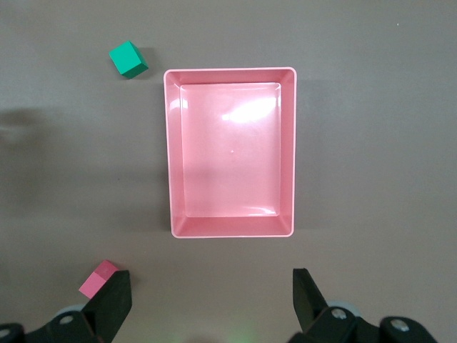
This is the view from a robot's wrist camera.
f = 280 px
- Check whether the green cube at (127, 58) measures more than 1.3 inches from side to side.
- Yes.
